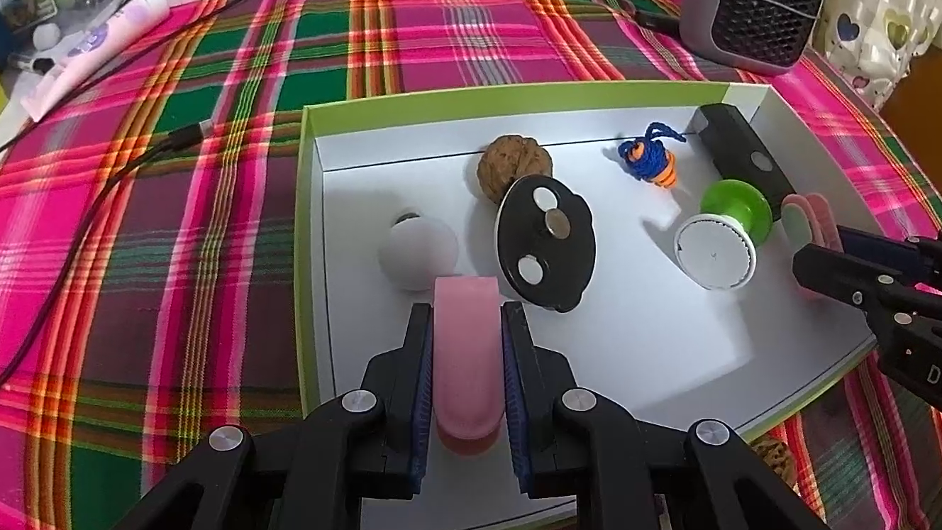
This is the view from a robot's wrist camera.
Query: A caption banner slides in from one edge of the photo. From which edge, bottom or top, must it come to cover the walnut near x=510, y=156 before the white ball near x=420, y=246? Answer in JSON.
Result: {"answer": "top"}
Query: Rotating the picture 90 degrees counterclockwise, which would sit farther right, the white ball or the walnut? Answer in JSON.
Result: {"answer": "the white ball"}
